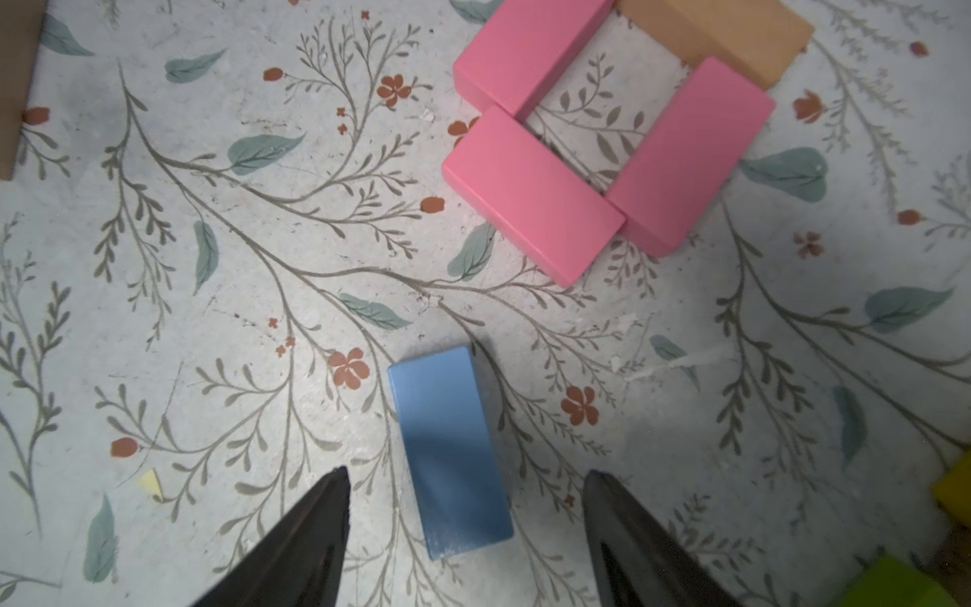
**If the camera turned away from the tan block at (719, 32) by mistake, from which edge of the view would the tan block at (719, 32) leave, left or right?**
right

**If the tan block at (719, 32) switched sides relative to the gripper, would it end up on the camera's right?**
no

